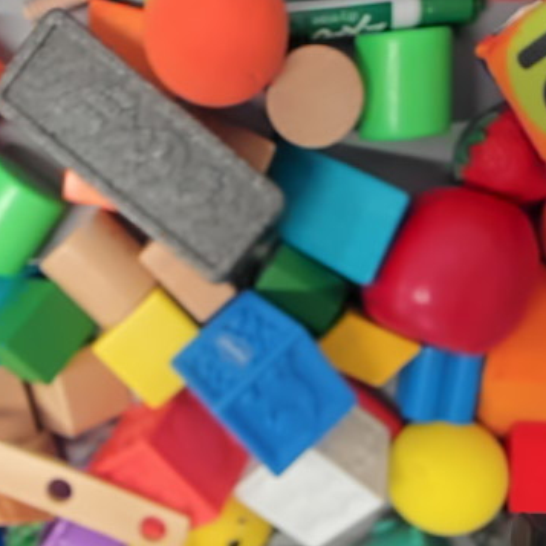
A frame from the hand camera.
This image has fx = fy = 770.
If the left and right halves of the photo were swapped, would the yellow ball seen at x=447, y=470 end up in the left half?
yes
Which side of the grey block seen at x=83, y=104, right or left from the camera's view, is farther from the yellow ball for a hand to reach in?
left
Which one, the grey block seen at x=83, y=104 or the blue embossed cube seen at x=257, y=370, is not the leftmost of the two?
the blue embossed cube
Sweeping your gaze down the frame from its upper edge, which would you notice first, the grey block seen at x=83, y=104 or the blue embossed cube seen at x=257, y=370?
the grey block
